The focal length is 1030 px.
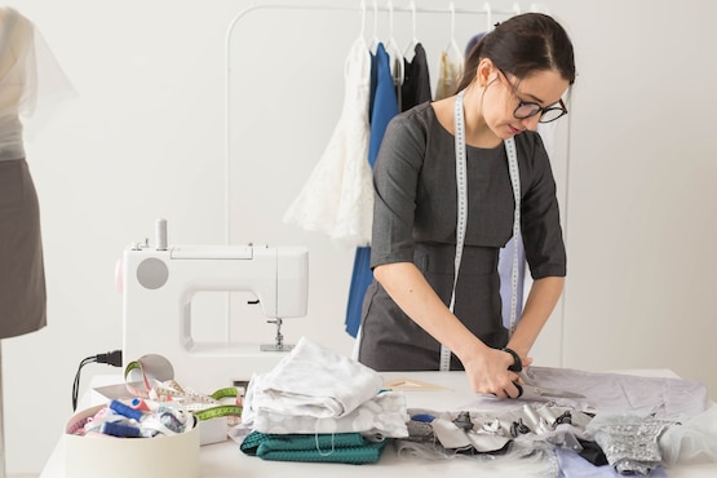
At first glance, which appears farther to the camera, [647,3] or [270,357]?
[647,3]

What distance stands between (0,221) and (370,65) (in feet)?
4.35

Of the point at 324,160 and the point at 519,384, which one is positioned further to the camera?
the point at 324,160

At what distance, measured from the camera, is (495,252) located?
250 centimetres

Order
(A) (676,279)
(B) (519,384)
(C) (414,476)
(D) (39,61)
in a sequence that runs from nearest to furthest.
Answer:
(C) (414,476), (B) (519,384), (D) (39,61), (A) (676,279)

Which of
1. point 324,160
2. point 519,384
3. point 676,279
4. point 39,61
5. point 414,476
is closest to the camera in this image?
point 414,476

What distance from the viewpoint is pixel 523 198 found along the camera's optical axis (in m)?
2.53

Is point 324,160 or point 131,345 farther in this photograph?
point 324,160

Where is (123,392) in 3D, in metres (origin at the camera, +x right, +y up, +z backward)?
(-0.46, -0.30, -2.03)

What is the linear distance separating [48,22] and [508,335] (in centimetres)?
219

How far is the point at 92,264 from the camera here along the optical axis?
3896mm

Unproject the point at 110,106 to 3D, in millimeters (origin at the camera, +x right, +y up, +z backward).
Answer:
(-918, 490, -3821)

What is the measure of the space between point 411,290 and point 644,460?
2.29ft

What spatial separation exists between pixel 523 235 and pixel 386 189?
0.44 metres

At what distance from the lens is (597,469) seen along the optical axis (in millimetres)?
1713

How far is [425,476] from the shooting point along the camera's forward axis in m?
1.71

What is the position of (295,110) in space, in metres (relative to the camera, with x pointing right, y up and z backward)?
(-0.24, 0.48, -3.86)

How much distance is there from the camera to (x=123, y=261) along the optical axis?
2294 mm

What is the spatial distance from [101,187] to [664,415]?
8.11 ft

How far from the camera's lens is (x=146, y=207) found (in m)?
3.88

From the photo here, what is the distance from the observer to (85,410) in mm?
1770

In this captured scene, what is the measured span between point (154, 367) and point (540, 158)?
3.41ft

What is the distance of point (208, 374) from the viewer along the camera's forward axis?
7.49 feet
